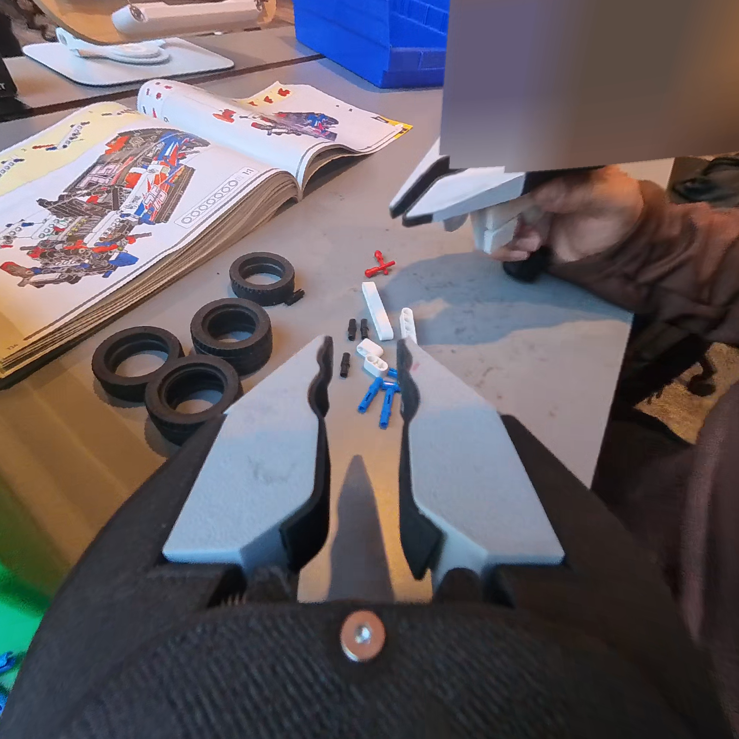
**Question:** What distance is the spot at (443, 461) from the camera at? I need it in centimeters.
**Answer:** 8.1

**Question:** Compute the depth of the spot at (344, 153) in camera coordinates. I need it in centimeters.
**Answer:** 37.7

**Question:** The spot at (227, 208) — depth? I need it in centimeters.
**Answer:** 26.7

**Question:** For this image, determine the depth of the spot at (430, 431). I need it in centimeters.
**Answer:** 8.9

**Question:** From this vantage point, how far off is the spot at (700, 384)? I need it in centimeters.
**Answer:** 122.5

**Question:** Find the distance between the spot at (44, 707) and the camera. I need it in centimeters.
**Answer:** 4.6

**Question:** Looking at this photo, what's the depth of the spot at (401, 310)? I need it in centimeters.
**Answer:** 26.7

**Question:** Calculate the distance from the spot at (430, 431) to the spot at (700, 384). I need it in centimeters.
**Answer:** 156.1

